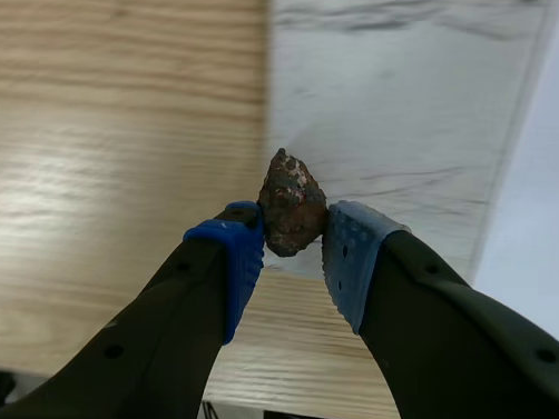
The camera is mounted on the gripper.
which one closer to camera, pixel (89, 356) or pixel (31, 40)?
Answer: pixel (89, 356)
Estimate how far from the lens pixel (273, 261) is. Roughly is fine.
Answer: about 6 inches
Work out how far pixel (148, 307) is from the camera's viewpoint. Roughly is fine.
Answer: about 3 inches
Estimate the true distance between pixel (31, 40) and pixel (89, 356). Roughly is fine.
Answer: about 4 inches
